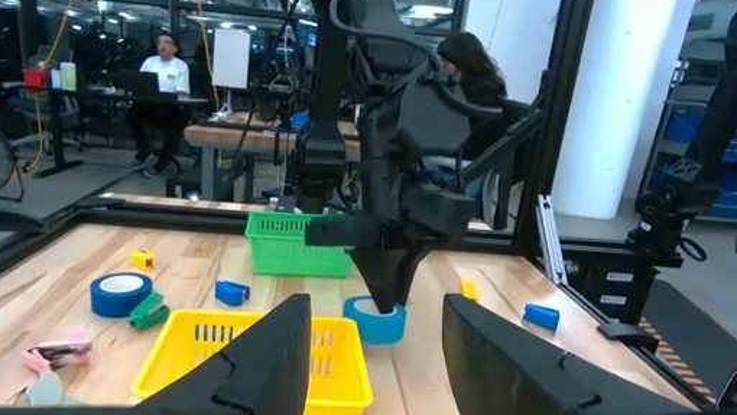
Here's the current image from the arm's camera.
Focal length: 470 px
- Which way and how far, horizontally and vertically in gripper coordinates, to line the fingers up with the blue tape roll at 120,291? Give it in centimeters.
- Left: 23.7 centimeters, down: 16.9 centimeters.
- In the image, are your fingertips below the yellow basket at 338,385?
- No.
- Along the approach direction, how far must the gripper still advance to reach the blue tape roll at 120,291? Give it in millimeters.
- 338 millimeters.
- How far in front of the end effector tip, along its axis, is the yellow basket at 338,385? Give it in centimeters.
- 22.9 centimeters.
